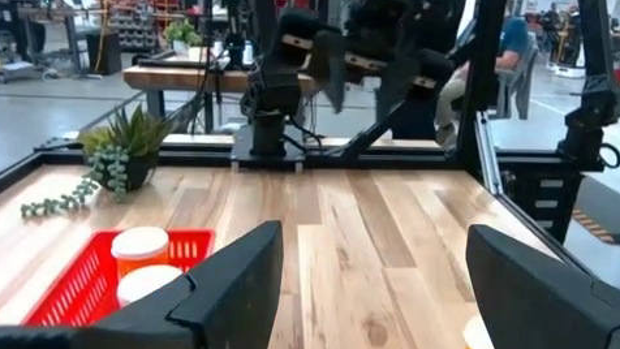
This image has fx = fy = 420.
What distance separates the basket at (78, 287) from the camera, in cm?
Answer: 35.8 cm
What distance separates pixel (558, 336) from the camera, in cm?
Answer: 6.9 cm
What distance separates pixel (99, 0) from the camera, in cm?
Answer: 444.3 cm
